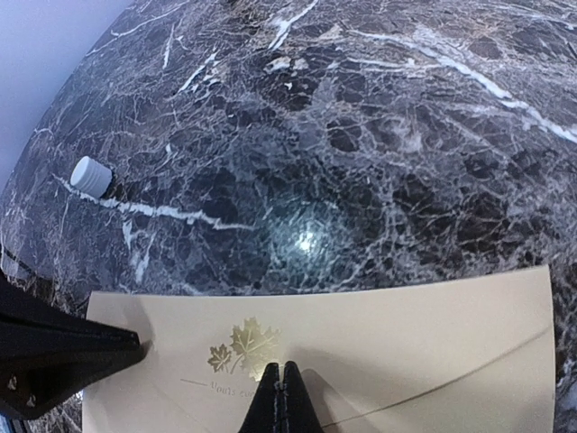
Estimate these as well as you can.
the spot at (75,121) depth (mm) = 294
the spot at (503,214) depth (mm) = 86
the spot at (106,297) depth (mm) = 155
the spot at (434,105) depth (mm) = 111
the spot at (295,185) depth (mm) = 126
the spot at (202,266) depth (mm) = 132
